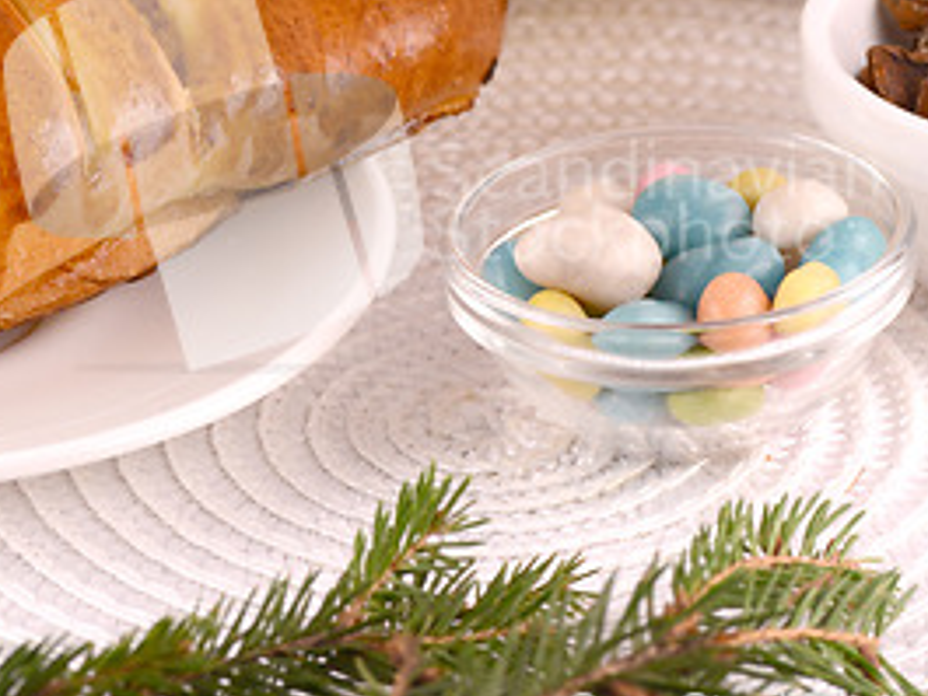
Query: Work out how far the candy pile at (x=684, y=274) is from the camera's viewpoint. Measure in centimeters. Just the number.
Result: 54.3
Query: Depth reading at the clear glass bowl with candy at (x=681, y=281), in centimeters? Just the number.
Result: 54.3
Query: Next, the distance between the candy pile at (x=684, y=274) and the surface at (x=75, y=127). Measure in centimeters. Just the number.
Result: 10.6
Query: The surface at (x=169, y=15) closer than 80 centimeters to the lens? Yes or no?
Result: yes
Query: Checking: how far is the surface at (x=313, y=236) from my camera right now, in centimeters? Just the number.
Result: 59.2
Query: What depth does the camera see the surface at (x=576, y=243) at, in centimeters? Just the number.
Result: 54.1
